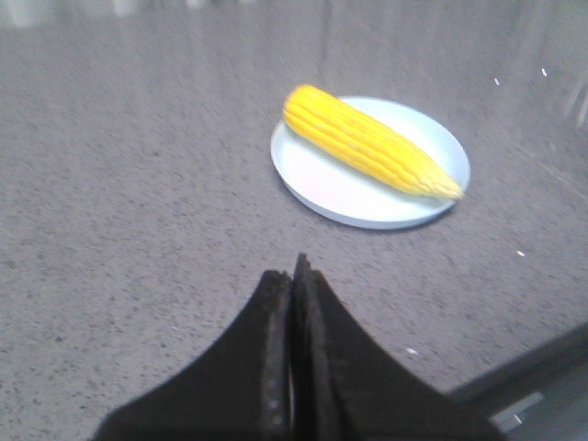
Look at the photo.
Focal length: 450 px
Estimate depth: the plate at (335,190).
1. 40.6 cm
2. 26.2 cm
1
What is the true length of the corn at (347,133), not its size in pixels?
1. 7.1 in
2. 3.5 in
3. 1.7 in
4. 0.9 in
1
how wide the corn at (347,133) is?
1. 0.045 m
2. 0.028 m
1
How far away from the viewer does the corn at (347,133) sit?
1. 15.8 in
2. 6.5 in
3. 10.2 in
1
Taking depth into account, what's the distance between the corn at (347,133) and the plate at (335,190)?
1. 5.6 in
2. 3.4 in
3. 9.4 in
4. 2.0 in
4
